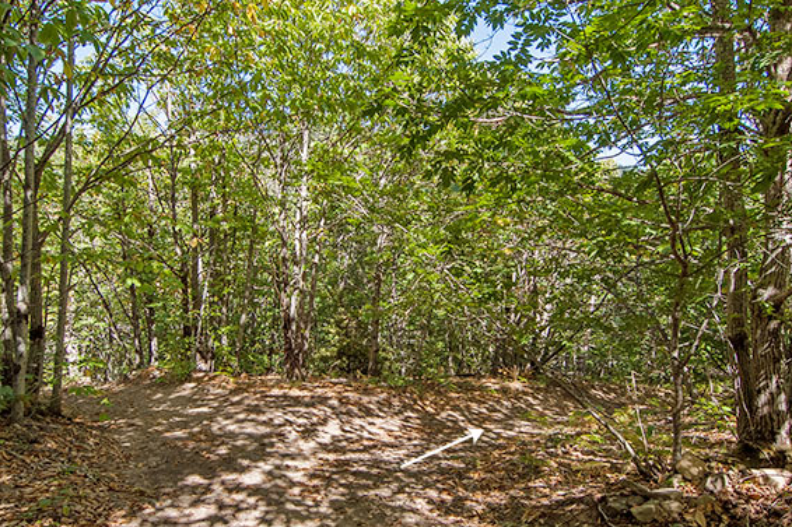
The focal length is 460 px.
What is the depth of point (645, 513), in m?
3.85
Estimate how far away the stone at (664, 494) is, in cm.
398.0
